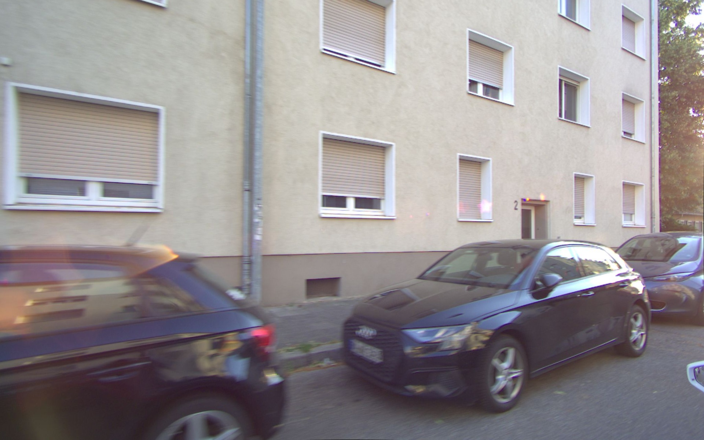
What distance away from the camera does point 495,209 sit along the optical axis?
31.4 feet

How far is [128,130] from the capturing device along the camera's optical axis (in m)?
5.62

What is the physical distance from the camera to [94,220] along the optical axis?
5.16 metres

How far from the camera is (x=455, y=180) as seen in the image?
8.80 metres

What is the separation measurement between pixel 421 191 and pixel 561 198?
5.76 m

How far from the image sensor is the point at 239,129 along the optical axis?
20.3 ft

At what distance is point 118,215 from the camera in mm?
5336

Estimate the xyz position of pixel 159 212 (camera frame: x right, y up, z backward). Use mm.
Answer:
(-3004, 144, -5563)

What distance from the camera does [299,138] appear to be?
22.3ft

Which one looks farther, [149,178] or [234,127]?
[234,127]

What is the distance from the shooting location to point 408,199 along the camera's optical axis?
812 centimetres

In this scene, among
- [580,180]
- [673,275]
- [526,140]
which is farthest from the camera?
[580,180]

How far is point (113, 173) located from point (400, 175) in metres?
5.28

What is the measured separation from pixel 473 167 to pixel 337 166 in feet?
13.6

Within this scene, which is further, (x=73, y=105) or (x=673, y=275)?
(x=673, y=275)

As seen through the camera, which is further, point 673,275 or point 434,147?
point 434,147

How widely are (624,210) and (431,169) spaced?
1034 centimetres

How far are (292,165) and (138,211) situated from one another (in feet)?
8.46

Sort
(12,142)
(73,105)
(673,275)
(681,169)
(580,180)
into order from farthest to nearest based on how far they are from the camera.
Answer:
(681,169) → (580,180) → (673,275) → (73,105) → (12,142)

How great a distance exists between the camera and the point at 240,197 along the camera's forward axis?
6194 millimetres

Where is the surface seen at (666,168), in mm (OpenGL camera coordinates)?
(16029, 2663, -18567)

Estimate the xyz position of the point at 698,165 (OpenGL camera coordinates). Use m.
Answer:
(16.97, 2.72, -17.82)

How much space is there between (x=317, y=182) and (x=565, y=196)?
8.52 meters
